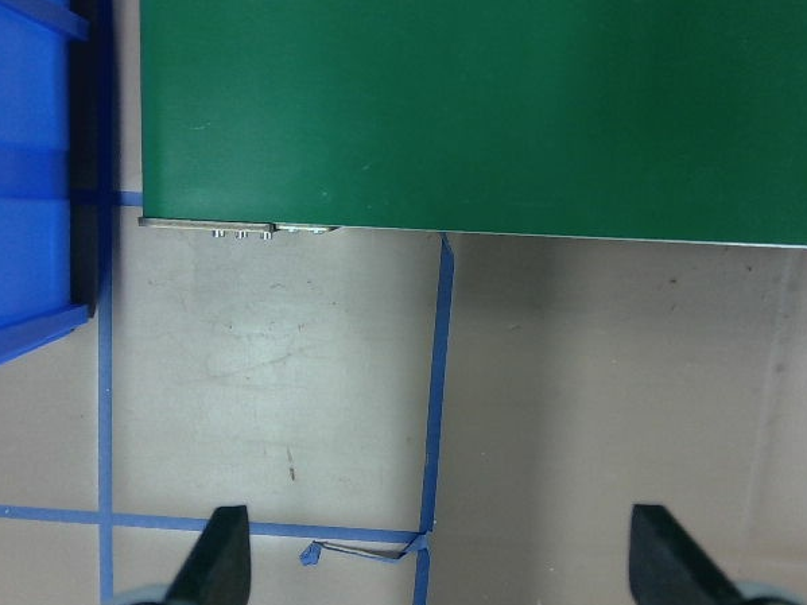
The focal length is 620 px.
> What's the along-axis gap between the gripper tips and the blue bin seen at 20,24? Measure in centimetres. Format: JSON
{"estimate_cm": 21.4}
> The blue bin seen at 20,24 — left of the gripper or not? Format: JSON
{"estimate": true}
